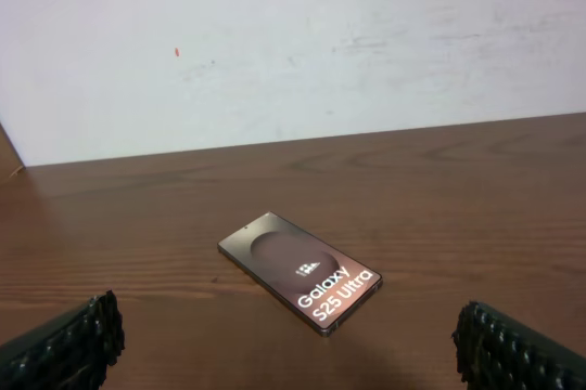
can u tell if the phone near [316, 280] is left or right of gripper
right
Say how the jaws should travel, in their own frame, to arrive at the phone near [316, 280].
2.5 centimetres right; 13.5 centimetres down; 18.0 centimetres forward
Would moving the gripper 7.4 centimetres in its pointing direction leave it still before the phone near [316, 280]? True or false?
true
